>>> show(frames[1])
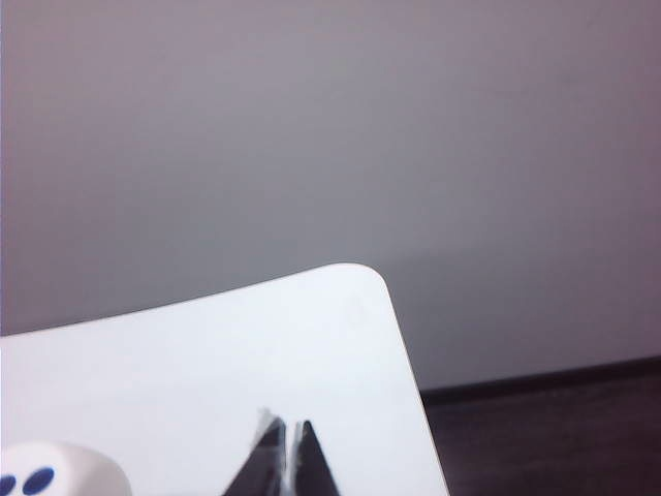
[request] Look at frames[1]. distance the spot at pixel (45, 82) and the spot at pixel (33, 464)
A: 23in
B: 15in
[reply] A
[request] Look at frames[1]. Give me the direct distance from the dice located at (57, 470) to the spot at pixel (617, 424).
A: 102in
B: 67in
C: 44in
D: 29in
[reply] C
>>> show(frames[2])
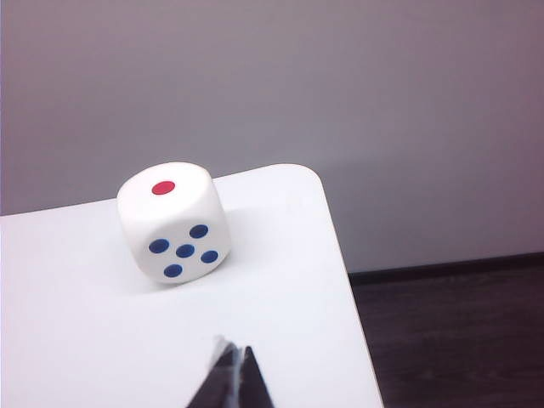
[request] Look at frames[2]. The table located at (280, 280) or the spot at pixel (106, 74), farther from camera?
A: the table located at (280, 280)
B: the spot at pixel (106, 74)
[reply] B
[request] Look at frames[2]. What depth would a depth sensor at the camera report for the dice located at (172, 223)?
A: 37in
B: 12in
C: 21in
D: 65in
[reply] B
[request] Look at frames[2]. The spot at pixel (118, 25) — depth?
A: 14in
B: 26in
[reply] B
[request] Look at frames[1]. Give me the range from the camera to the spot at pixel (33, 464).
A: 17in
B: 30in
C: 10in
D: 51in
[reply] C
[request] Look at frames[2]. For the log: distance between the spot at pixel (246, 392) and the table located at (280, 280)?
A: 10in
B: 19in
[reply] A
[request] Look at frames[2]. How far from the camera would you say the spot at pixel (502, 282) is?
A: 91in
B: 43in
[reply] B
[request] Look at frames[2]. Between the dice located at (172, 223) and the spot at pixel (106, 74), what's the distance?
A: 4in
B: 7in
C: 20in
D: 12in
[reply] C
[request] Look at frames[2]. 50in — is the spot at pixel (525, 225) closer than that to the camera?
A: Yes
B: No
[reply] A
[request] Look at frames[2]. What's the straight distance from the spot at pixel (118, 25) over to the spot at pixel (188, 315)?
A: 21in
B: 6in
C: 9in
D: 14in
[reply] A
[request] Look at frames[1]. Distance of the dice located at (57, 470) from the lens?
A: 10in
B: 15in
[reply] A
